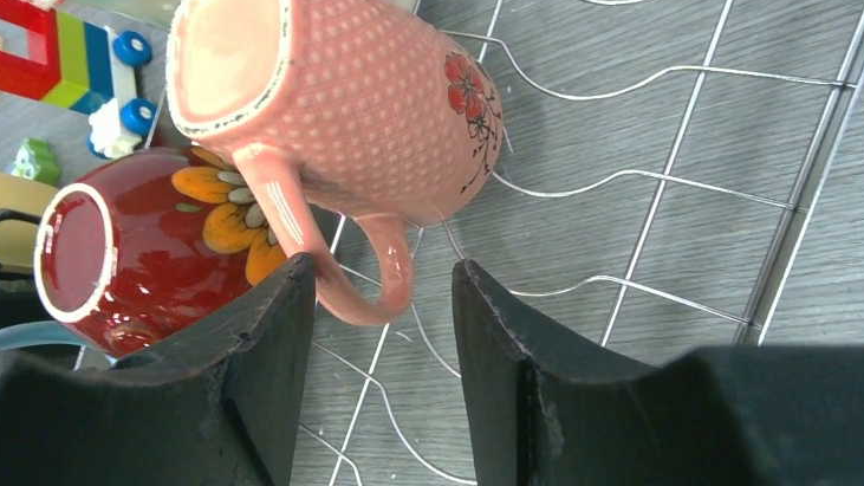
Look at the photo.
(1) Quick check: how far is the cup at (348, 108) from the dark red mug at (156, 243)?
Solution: The distance is about 10.7 centimetres.
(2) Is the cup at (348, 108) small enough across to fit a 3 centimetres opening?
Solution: no
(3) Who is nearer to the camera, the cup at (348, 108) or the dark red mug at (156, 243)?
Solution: The cup, it seems.
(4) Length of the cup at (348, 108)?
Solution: Probably 10.5 centimetres.
